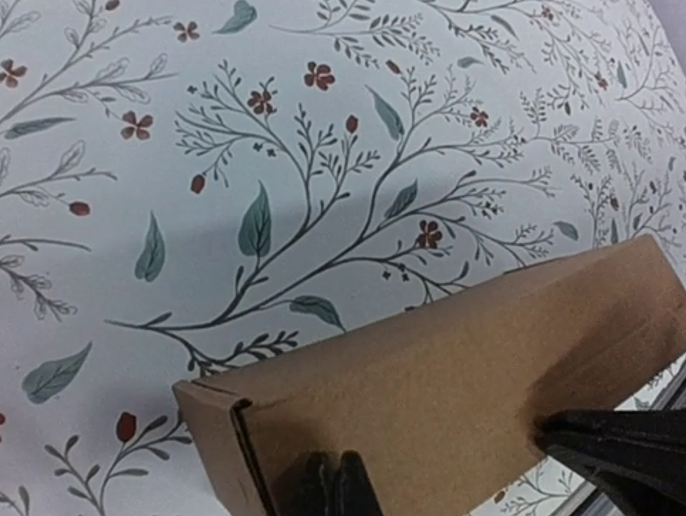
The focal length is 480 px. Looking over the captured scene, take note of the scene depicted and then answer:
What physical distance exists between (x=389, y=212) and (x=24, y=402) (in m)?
0.18

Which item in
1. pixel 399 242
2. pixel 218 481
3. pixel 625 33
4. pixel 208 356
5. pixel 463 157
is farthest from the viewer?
pixel 625 33

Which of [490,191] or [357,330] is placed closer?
[357,330]

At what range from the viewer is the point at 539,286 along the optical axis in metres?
0.14

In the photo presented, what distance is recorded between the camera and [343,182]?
0.728 feet

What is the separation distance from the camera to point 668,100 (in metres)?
0.43

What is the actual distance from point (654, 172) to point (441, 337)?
0.37 m

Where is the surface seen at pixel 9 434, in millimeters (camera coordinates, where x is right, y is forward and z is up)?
(-121, 140, -67)

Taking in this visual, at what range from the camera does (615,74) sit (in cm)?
37.8

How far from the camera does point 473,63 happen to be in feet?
0.92

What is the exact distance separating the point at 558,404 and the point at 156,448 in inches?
5.56

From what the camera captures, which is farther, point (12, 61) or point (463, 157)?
point (463, 157)

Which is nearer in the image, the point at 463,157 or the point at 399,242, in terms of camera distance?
the point at 399,242

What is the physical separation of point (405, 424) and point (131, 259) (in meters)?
0.12

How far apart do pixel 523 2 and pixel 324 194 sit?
0.840ft

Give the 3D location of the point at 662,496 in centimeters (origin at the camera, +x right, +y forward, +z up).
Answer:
(10.1, 11.9, -7.8)

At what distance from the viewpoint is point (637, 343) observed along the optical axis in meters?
0.15

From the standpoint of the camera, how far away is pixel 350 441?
0.10m

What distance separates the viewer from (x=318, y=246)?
0.691 ft

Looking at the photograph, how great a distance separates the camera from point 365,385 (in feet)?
0.35

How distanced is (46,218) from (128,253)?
36 mm

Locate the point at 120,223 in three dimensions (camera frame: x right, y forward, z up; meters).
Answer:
(-0.086, 0.174, 0.012)

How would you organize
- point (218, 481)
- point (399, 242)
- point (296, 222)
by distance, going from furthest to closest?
1. point (399, 242)
2. point (296, 222)
3. point (218, 481)
